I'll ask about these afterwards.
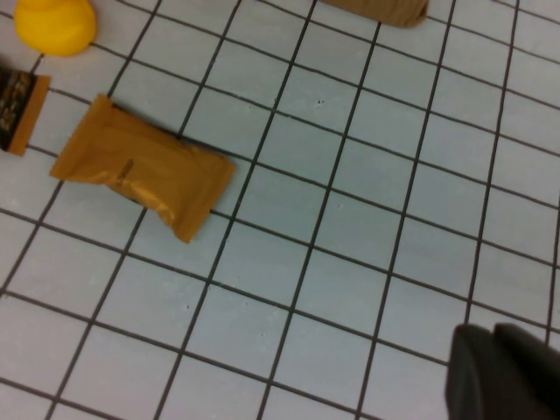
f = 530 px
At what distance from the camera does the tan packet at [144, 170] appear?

Approx. 28.6 cm.

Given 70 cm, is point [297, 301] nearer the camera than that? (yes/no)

Yes.

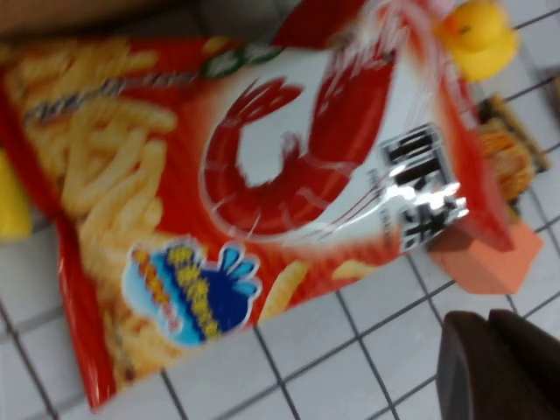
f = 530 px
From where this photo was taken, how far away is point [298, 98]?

Approx. 22.4 cm.

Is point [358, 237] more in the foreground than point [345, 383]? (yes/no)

Yes.

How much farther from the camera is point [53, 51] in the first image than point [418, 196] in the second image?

9.5 cm.

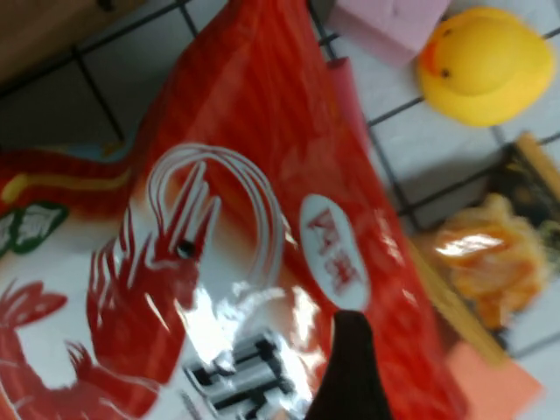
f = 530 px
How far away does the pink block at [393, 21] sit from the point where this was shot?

Approx. 21.5 cm.

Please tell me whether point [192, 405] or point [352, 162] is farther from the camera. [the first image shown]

Point [352, 162].

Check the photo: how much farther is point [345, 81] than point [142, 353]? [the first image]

Approx. 8.4 cm.

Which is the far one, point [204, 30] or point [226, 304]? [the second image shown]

Point [204, 30].

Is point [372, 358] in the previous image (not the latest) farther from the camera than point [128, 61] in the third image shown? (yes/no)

Yes.

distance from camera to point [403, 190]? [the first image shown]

Approx. 33.2 cm.

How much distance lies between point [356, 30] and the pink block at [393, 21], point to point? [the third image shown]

Approx. 2.1 cm.

